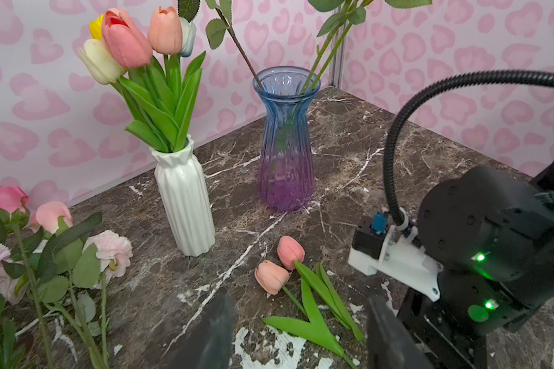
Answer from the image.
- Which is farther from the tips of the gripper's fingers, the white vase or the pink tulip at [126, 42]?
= white vase
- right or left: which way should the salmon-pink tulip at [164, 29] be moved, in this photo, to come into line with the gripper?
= right
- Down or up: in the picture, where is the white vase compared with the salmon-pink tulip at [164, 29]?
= down
